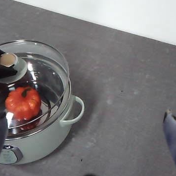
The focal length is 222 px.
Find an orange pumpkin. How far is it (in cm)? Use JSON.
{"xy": [22, 103], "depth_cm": 49.8}
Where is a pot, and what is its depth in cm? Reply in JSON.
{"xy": [42, 142], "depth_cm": 45.3}
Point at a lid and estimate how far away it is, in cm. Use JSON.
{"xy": [37, 75], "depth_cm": 57.4}
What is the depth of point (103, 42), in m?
0.820
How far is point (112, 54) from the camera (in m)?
0.778
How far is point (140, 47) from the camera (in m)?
0.810
